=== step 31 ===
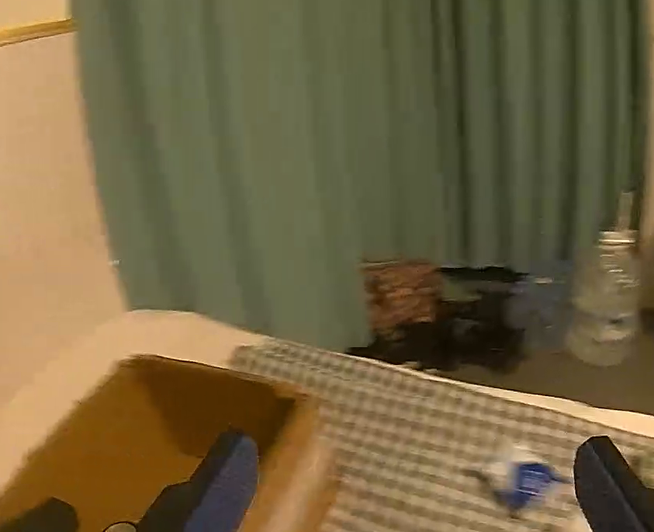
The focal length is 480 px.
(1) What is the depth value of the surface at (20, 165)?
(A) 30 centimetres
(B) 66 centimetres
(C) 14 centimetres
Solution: B
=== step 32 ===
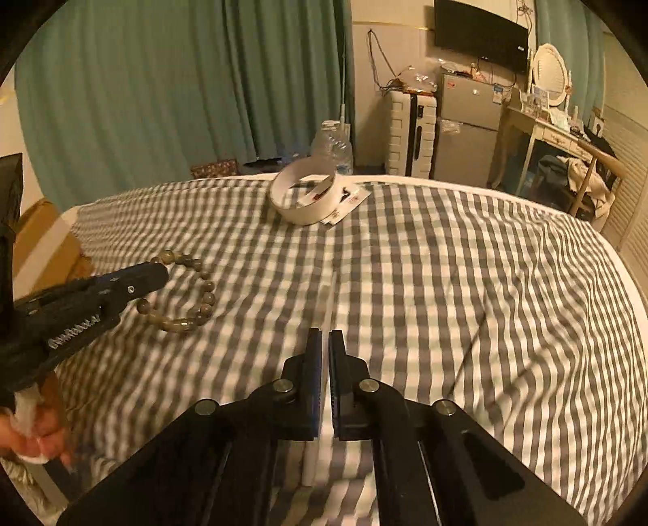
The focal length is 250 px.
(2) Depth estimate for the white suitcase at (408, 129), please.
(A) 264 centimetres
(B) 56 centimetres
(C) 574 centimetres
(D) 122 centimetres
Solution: D
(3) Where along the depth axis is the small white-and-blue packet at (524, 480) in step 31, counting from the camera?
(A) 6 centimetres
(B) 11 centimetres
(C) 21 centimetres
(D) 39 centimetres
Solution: D
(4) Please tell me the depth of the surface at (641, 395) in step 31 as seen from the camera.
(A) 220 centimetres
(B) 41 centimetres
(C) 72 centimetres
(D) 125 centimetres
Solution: D
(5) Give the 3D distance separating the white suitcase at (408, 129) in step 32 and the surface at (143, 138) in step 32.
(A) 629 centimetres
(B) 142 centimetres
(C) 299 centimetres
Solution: B
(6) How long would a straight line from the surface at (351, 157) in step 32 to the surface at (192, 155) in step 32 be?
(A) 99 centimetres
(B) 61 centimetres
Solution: A
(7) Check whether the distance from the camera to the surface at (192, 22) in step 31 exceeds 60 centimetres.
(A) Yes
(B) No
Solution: A
